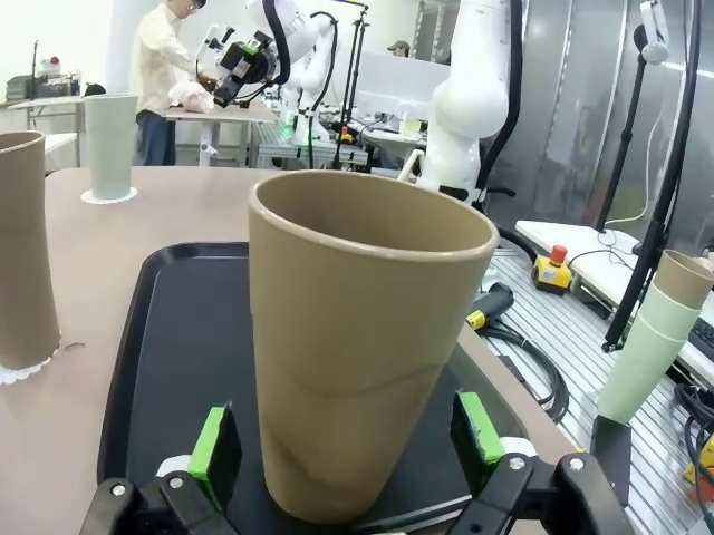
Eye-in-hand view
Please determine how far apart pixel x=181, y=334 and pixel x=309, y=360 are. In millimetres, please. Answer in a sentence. distance from pixel x=181, y=334 to pixel x=309, y=360 is roughly 215 mm
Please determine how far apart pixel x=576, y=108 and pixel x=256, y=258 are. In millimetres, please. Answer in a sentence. distance from pixel x=576, y=108 to pixel x=256, y=258 is roughly 3224 mm
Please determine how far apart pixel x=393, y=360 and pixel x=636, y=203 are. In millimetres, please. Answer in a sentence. distance from pixel x=393, y=360 to pixel x=636, y=203 is roughly 2795 mm
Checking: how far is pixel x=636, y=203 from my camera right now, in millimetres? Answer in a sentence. The distance between the lens and pixel x=636, y=203 is 2149 mm.
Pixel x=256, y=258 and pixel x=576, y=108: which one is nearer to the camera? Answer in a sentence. Comparing pixel x=256, y=258 with pixel x=576, y=108, the nearer to the camera is pixel x=256, y=258.
